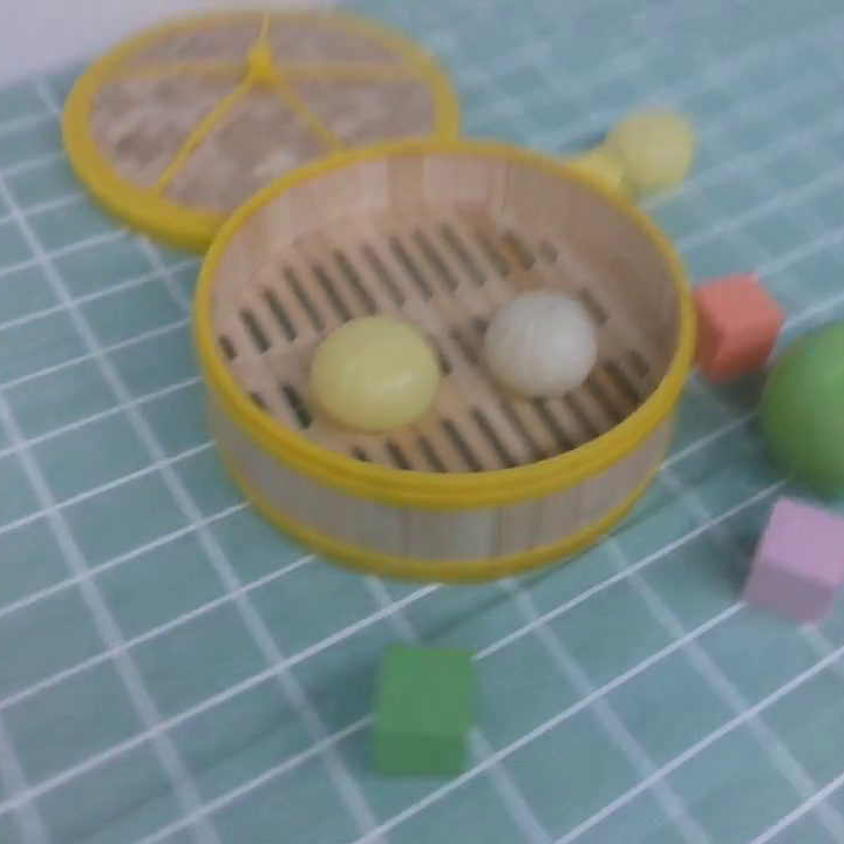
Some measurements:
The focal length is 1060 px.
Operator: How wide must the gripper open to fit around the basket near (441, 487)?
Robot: 200 millimeters
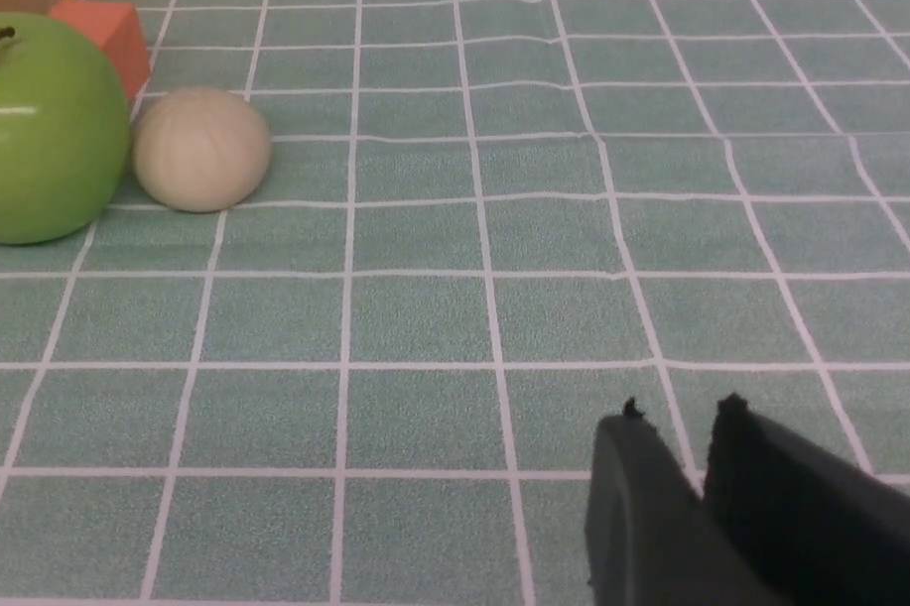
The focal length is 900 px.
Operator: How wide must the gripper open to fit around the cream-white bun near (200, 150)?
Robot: 53 millimeters
